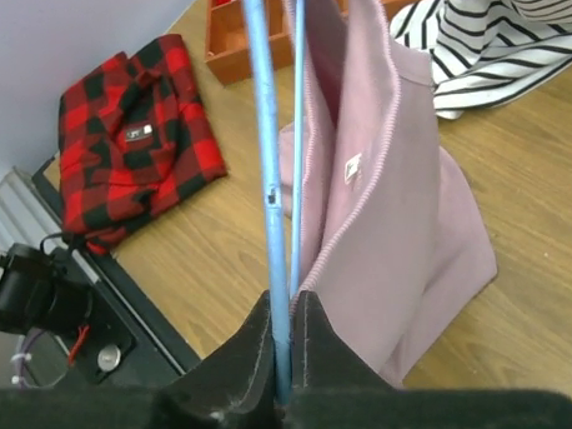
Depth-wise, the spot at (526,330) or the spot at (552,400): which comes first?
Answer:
the spot at (552,400)
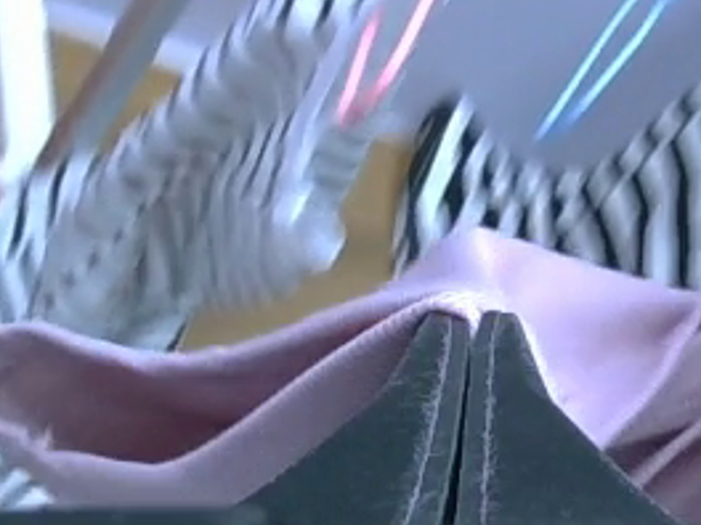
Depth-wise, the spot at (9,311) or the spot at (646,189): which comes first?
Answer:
the spot at (9,311)
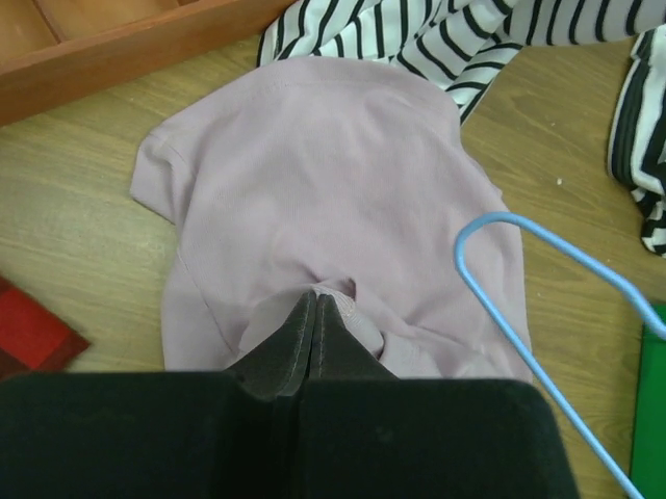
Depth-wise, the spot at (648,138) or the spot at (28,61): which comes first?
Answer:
the spot at (28,61)
